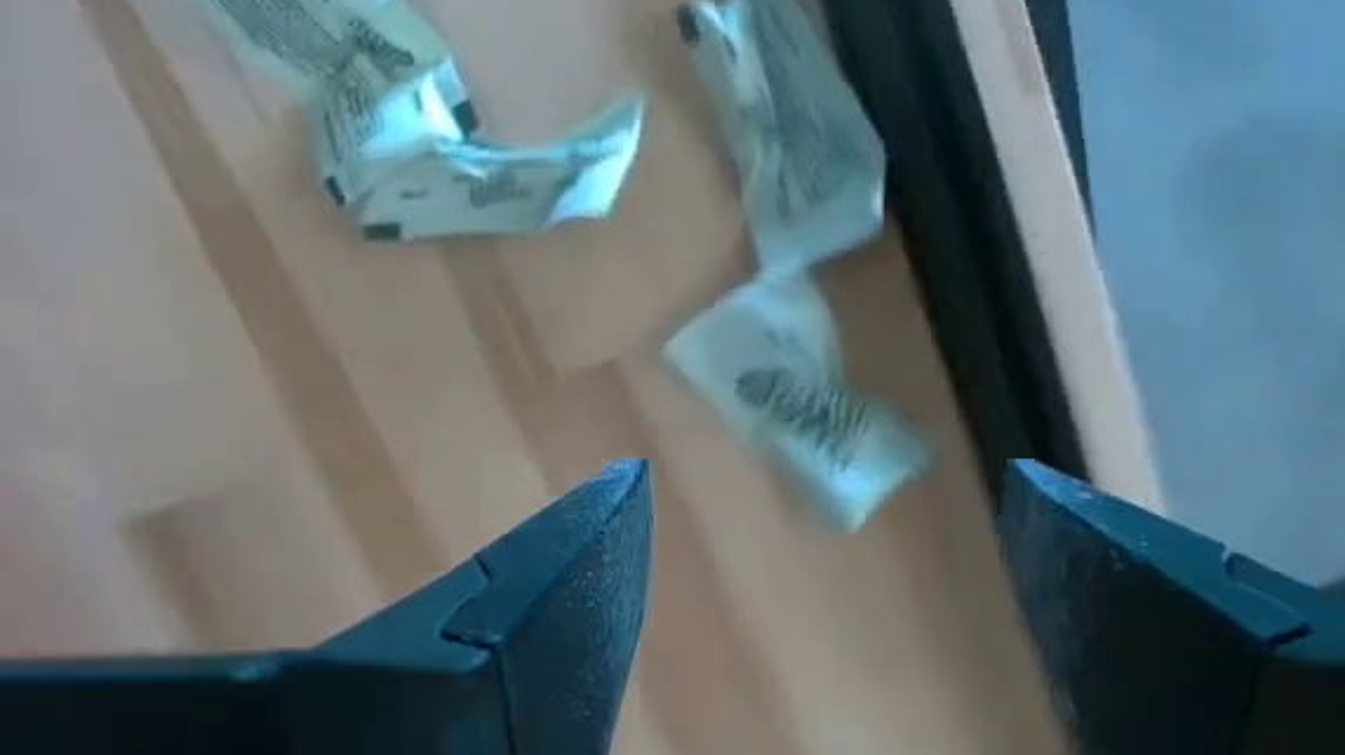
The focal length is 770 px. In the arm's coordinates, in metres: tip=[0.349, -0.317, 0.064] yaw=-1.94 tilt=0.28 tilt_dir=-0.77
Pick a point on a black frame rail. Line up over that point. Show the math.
Black frame rail: pixel (944, 238)
Going straight down, the gripper lands at: (782, 410)
Offset right in the picture ≈ 0.034 m
Offset up in the picture ≈ 0.039 m
Picture right, in the arm's axes = (cos(yaw), sin(yaw)) = (cos(-1.94), sin(-1.94)) = (-0.361, -0.933)
Picture up, in the arm's axes = (-sin(yaw), cos(yaw)) = (0.933, -0.361)
Move = offset right × picture right + offset up × picture up = 0.034 × (-0.361, -0.933) + 0.039 × (0.933, -0.361) = (0.024, -0.046) m
Goal = tip + move = (0.349, -0.317) + (0.024, -0.046) = (0.373, -0.363) m
Length of the move = √(0.024² + (-0.046)²) = 0.052 m
Lined up before moving (within 0.02 m)? 0.052 ≥ 0.02, so no
